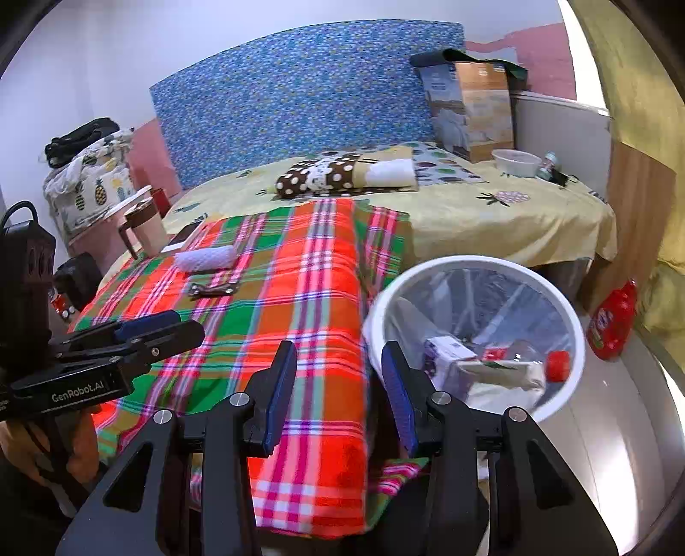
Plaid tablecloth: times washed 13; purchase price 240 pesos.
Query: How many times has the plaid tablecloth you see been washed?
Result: 13 times
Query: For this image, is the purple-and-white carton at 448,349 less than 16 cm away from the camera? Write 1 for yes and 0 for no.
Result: 0
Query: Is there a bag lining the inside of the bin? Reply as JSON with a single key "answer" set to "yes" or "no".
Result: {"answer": "yes"}
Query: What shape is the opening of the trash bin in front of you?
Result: Round
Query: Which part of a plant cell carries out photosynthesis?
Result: The chloroplast
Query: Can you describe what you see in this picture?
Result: Two dark gripper fingers are in front of a table with a plaid cloth and a round bin holding some trash, with a bed and a blue patterned headboard behind them and another gripper at the left.
